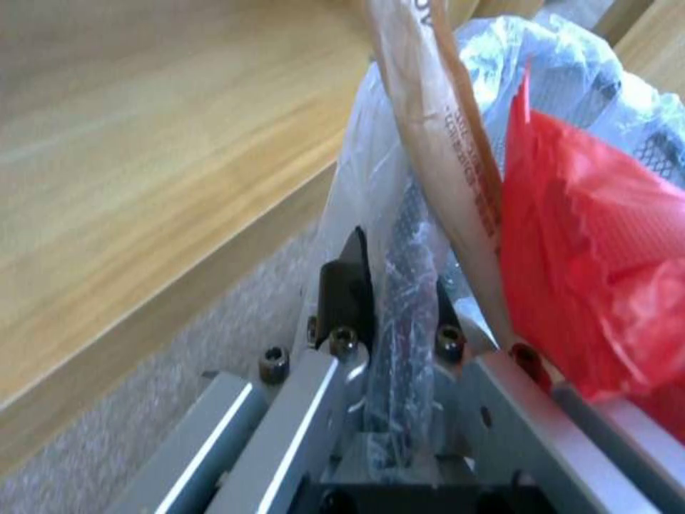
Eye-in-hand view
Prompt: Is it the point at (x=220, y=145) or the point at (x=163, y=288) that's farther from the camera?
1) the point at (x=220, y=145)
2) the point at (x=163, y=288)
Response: 1

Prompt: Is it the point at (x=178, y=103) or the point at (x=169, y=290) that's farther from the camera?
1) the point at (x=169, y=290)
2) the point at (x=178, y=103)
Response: 2

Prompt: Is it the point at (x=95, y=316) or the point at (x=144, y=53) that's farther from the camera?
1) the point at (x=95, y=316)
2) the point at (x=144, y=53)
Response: 2

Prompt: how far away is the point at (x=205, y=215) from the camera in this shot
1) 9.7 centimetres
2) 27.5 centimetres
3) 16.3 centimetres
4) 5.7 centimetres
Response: 2

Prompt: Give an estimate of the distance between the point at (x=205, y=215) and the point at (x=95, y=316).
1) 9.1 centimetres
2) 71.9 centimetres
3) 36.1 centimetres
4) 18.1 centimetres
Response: 1

